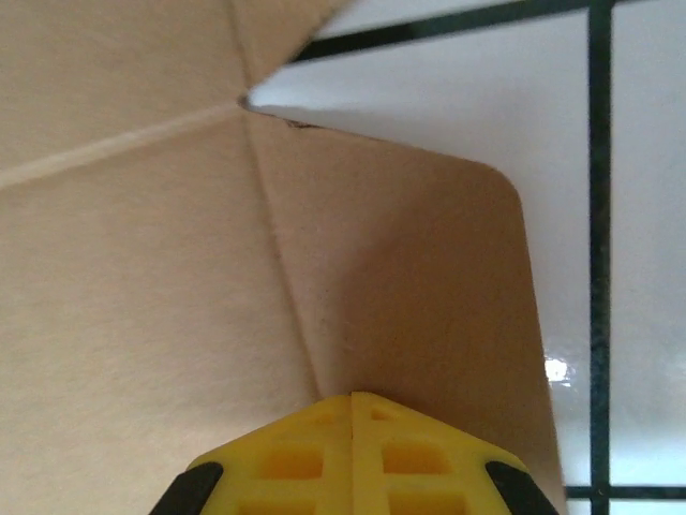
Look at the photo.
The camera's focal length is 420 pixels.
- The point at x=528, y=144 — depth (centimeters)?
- 7.8 cm
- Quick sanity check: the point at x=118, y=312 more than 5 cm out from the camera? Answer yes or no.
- Yes
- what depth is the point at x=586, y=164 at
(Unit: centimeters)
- 7.8 cm
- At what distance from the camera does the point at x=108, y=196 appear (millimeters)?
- 95 mm
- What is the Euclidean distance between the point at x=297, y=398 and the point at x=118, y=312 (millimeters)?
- 48 mm
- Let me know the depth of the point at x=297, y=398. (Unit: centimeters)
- 9.9 cm
